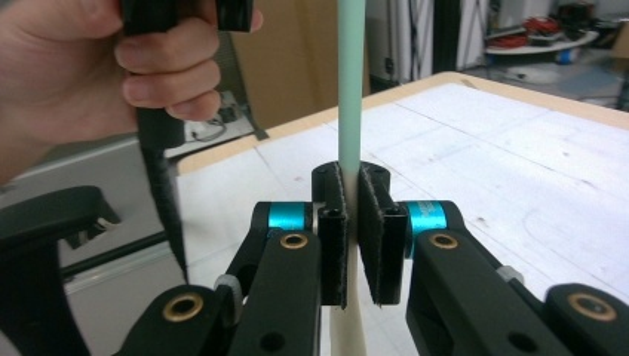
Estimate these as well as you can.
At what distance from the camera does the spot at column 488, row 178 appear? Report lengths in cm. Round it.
approx. 34 cm
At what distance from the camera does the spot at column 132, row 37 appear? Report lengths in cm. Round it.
approx. 16 cm
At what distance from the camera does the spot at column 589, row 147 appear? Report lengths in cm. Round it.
approx. 36 cm
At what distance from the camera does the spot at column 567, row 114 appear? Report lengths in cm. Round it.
approx. 43 cm
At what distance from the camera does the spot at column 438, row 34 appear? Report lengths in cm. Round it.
approx. 129 cm
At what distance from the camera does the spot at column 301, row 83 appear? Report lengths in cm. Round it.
approx. 184 cm
